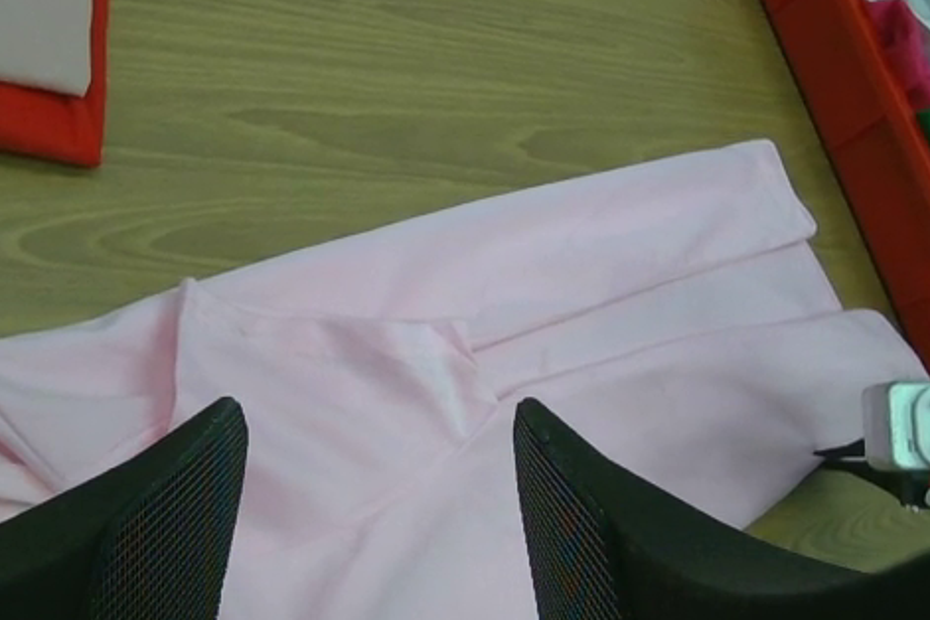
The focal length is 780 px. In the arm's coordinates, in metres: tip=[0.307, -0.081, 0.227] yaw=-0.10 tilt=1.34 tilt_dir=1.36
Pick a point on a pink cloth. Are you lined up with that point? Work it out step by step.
Pink cloth: pixel (654, 299)
Spot straight below the gripper: (178, 560)
Gap right in the image ≈ 0.278 m
Gap up in the image ≈ 0.178 m
Image right, in the arm's axes = (cos(yaw), sin(yaw)) = (cos(-0.10), sin(-0.10)) = (0.995, -0.100)
Image up, in the arm's axes = (-sin(yaw), cos(yaw)) = (0.100, 0.995)
Move = gap right × image right + gap up × image up = 0.278 × (0.995, -0.100) + 0.178 × (0.100, 0.995) = (0.294, 0.149) m
New position = tip + move = (0.307, -0.081) + (0.294, 0.149) = (0.601, 0.068) m
Length of the move = √(0.294² + 0.149²) = 0.330 m
Lined up (within 0.02 m)? 0.330 ≥ 0.02, so no
